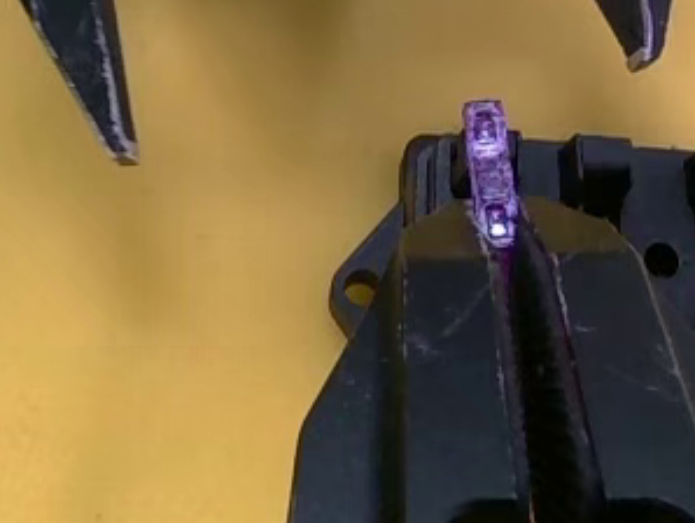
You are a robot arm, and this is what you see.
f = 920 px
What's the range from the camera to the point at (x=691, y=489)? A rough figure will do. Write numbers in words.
six centimetres

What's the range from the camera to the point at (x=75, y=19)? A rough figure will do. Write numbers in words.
twelve centimetres

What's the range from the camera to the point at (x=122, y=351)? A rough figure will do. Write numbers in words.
fifteen centimetres

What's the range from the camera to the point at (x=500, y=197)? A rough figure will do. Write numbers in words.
nine centimetres

